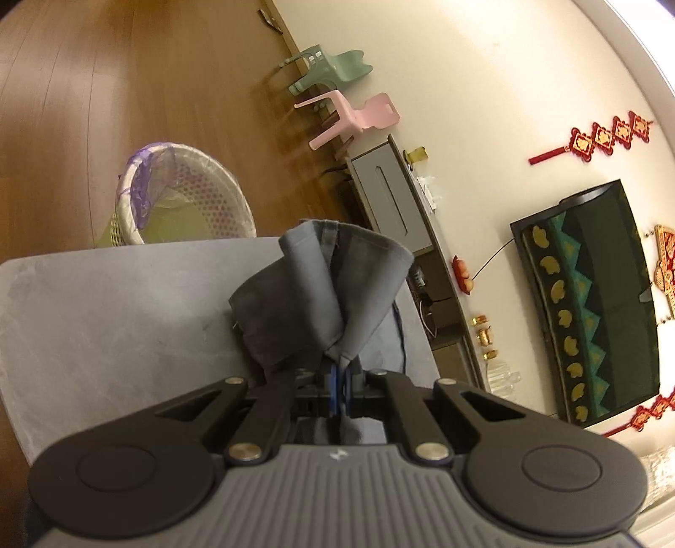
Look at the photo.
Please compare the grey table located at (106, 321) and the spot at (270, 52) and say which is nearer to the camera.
The grey table located at (106, 321)
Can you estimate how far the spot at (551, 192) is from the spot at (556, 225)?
0.8 feet
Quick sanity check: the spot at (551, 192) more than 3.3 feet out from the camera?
Yes
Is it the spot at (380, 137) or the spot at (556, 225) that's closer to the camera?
The spot at (556, 225)
